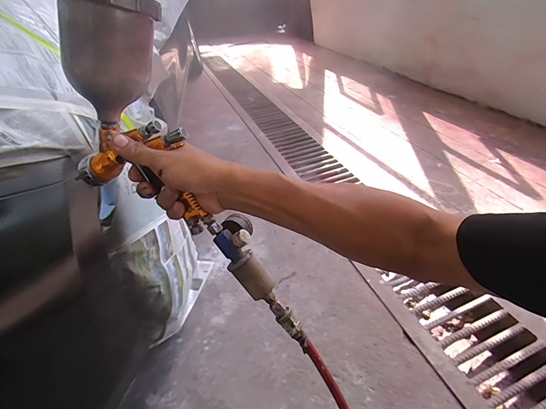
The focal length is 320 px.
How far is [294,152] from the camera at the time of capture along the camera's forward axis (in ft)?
5.536

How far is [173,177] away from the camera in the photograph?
0.363m

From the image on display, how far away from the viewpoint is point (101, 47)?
0.329 meters

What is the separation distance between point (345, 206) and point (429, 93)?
7.161ft

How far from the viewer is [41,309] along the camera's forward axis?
62.7 centimetres

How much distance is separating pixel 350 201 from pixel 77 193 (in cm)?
42.8

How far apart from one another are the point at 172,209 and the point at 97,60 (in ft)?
0.591

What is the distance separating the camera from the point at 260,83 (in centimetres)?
271.6

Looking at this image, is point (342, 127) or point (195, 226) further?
point (342, 127)

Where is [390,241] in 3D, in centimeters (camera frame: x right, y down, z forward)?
(12.5, 3.8, 32.7)

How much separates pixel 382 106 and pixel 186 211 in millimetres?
1933

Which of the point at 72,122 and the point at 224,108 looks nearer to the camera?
the point at 72,122

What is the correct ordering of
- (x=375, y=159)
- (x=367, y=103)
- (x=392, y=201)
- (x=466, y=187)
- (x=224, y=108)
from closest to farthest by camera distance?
(x=392, y=201)
(x=466, y=187)
(x=375, y=159)
(x=367, y=103)
(x=224, y=108)

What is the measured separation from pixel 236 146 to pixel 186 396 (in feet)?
4.288

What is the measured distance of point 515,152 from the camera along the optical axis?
4.556 feet

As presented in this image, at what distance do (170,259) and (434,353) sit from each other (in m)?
0.691

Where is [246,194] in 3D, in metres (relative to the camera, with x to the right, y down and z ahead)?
(-0.029, -0.013, 0.363)

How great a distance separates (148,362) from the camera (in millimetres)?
892

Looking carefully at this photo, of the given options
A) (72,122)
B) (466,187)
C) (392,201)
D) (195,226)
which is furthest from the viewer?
(466,187)

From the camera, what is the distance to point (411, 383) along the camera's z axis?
0.724 metres

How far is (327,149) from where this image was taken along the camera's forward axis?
63.35 inches

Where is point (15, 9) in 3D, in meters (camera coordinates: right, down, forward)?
(-0.453, -0.347, 0.569)
